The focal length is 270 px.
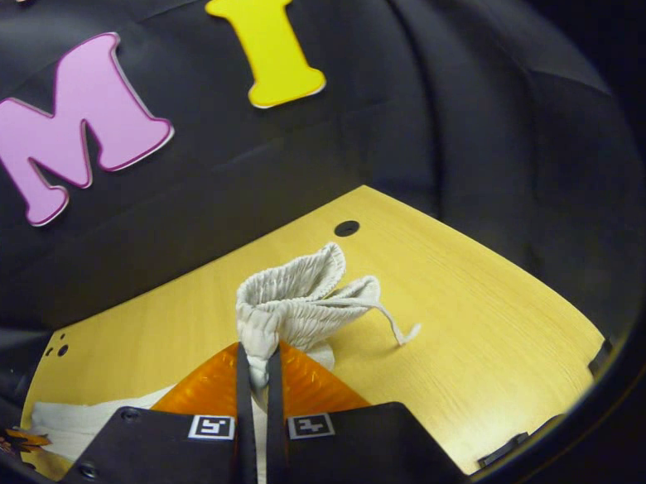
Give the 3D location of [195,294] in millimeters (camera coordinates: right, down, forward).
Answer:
(-264, 130, 503)

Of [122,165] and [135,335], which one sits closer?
[122,165]

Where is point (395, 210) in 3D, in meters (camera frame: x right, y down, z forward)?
(0.154, -0.071, 0.538)

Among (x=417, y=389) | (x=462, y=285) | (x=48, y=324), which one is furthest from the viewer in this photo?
(x=48, y=324)

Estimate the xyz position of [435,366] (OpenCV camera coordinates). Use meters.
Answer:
(0.136, 0.155, 0.248)

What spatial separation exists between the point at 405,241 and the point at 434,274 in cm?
10.1

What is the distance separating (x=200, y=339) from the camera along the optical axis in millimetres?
386

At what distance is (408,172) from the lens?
646mm

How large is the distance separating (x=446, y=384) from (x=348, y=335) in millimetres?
151

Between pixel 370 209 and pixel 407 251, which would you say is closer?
pixel 407 251

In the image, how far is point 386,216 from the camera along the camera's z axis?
1.740ft

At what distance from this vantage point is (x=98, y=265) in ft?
1.401

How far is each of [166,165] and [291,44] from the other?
0.351 m

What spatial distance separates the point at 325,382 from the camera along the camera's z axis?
0.096 metres

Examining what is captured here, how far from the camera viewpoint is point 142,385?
312 millimetres

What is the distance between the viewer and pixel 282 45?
35.0 centimetres

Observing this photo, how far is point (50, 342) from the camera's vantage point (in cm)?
44.3

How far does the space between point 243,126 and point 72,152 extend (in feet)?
1.043

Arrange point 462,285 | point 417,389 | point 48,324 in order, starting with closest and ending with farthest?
point 417,389, point 462,285, point 48,324

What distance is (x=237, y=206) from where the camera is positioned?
0.526 meters

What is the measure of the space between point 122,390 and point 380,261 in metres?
0.528

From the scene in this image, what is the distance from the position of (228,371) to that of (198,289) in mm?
469

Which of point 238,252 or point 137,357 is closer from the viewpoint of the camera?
point 137,357
